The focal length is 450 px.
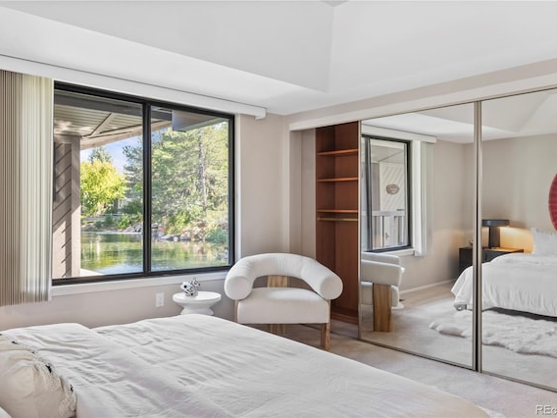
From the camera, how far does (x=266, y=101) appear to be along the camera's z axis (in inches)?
170

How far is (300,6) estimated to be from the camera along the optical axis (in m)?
3.11

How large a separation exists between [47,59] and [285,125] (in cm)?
248

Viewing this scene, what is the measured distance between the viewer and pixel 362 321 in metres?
4.24

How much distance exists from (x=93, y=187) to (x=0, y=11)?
1585 mm

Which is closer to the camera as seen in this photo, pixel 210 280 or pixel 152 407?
pixel 152 407

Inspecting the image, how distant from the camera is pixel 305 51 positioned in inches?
136

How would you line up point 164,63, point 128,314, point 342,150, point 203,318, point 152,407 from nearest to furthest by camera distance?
point 152,407, point 203,318, point 164,63, point 128,314, point 342,150

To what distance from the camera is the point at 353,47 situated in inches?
135

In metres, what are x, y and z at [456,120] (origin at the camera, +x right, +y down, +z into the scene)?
(1.41, -0.70, 3.53)

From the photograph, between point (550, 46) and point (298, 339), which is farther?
point (298, 339)

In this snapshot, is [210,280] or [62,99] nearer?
[62,99]

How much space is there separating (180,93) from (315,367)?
287cm

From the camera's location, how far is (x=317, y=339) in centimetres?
416

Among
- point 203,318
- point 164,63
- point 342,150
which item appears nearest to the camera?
point 203,318

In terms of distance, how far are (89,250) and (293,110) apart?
2411 millimetres

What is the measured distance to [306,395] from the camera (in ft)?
5.05

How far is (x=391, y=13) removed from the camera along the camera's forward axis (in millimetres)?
3024

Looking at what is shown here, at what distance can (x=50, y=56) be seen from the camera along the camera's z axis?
3055 millimetres

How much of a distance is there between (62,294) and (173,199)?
1251 mm

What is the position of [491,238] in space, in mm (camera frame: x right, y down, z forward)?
(1606, 225, 3351)

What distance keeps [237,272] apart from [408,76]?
2.12m

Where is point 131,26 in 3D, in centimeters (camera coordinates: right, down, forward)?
(-89, -110, 272)
